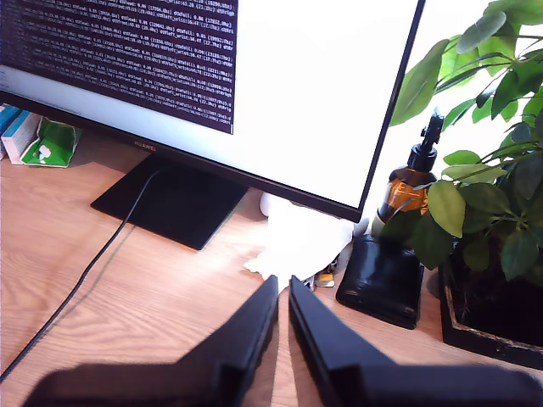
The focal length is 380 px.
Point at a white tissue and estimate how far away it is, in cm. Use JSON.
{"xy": [306, 237], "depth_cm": 47.8}
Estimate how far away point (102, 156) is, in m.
0.65
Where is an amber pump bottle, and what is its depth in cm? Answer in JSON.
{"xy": [404, 197], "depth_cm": 46.9}
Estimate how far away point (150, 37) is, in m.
0.40
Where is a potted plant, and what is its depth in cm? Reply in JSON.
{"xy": [478, 228], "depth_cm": 34.0}
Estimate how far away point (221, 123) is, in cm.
41.7
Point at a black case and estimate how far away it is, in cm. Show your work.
Pixel: (379, 286)
Edges: (347, 267), (419, 292)
Size in the image = sqrt((419 - 347)**2 + (292 - 267)**2) = 76 px
Physical size ~ 8.8 cm
Depth = focal length * physical size / size in the image = 380 * 8.8 / 76 = 44.0 cm
